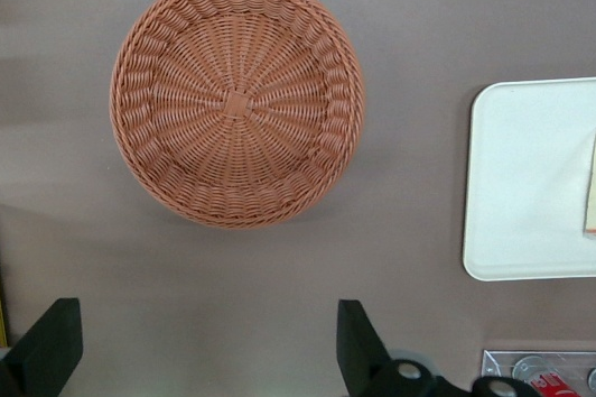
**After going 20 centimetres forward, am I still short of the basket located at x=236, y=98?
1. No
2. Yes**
2.

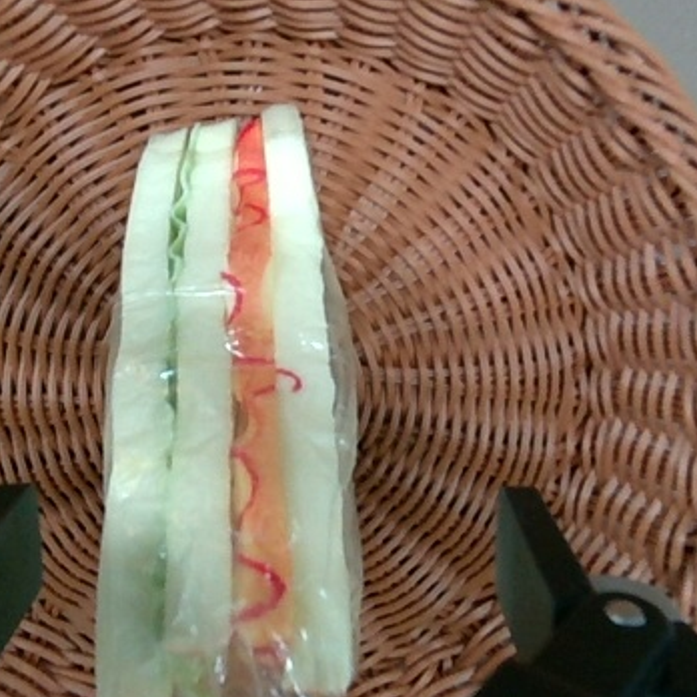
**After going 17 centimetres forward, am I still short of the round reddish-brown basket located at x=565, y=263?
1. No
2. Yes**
1.

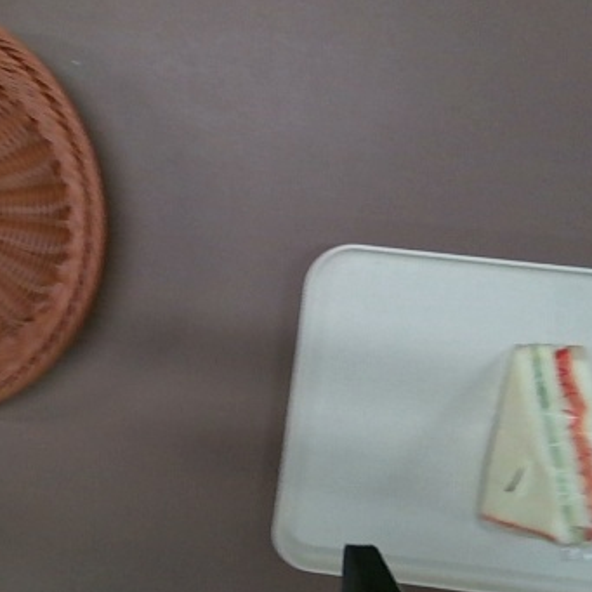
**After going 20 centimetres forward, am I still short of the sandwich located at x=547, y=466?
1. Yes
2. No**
1.

